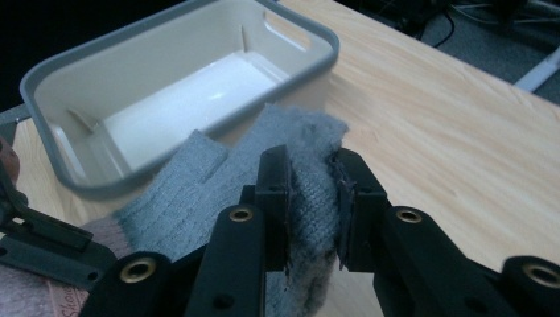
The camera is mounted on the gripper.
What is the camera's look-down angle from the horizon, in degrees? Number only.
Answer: 55
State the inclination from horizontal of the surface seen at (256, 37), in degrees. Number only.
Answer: 88
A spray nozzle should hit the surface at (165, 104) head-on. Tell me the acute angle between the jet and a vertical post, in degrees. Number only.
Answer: 1
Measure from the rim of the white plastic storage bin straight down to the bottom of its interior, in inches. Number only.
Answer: 3.4
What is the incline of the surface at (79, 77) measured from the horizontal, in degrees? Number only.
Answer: 85
